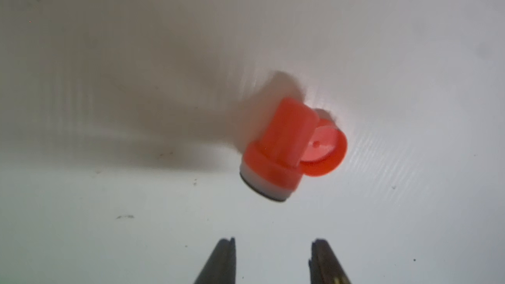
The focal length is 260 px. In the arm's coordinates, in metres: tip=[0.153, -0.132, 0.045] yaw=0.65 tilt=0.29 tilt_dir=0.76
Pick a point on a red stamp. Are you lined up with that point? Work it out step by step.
Red stamp: pixel (275, 148)
Spot straight below the gripper: (250, 180)
Offset right in the image ≈ 0.007 m
Offset up in the image ≈ 0.027 m
Image right, in the arm's axes = (cos(yaw), sin(yaw)) = (cos(0.65), sin(0.65)) = (0.796, 0.605)
Image up, in the arm's axes = (-sin(yaw), cos(yaw)) = (-0.605, 0.796)
Move = offset right · image right + offset up · image up = 0.007 · (0.796, 0.605) + 0.027 · (-0.605, 0.796) = (-0.011, 0.026) m
Goal = tip + move = (0.153, -0.132) + (-0.011, 0.026) = (0.142, -0.106) m
Distance to move = √((-0.011)² + 0.026²) = 0.028 m
Lined up (within 0.02 m)? 0.028 ≥ 0.02, so no
